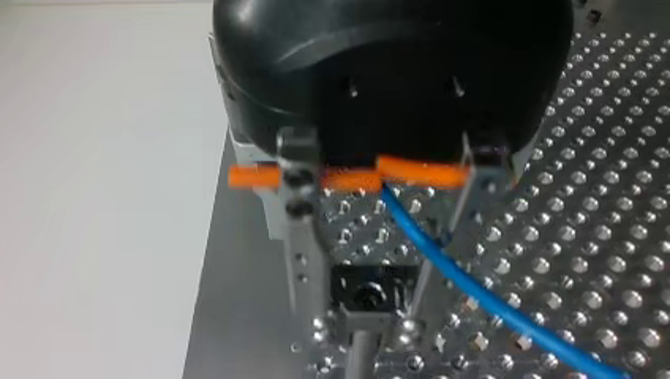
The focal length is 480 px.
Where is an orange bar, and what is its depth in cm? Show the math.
Pixel: (417, 172)
Edge pixels: (377, 167), (467, 178)
Apparent size = sqrt((467 - 377)^2 + (178 - 167)^2) = 91 px
Actual size: about 1.3 cm
Distance from the camera = focal length * actual size / apparent size = 480 * 1.3 / 91 = 6.9 cm
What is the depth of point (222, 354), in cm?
21.7
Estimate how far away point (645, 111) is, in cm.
32.4
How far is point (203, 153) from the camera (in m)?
0.30
